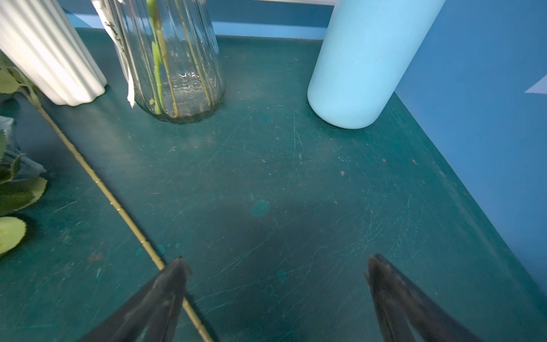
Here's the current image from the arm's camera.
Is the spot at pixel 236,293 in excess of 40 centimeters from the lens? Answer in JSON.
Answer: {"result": false}
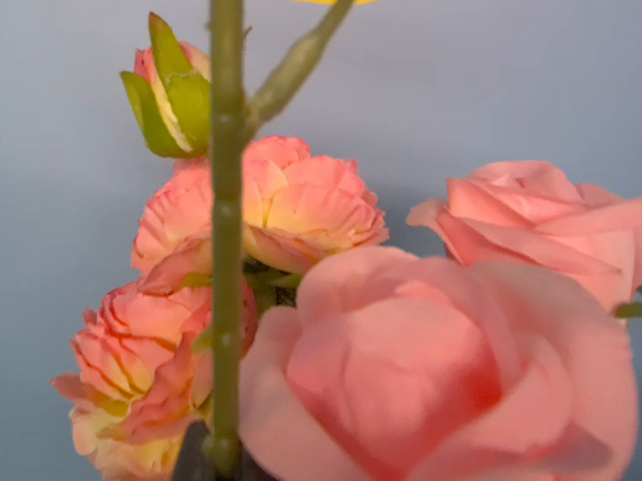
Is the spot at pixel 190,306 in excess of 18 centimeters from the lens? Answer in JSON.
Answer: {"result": false}
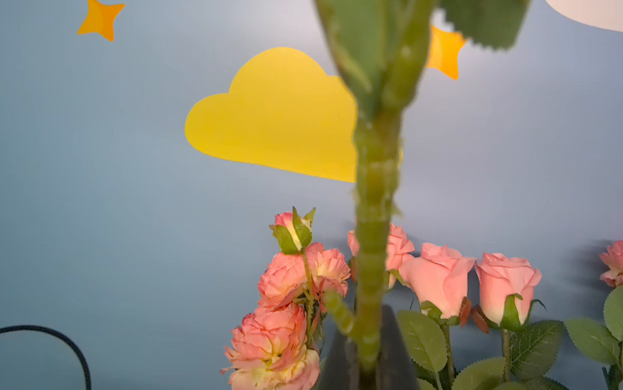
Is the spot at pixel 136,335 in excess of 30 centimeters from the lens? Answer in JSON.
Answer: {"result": true}
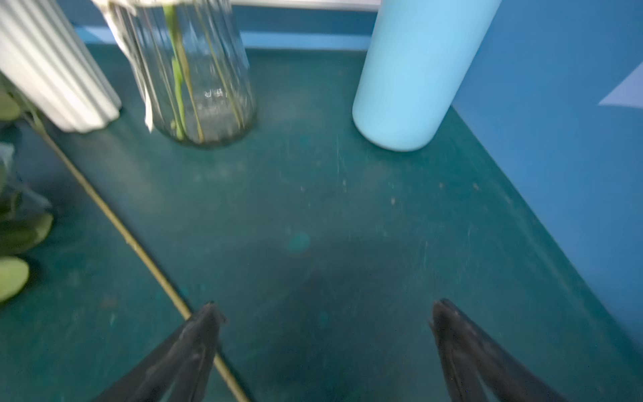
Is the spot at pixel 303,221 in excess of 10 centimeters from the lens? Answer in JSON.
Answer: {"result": true}
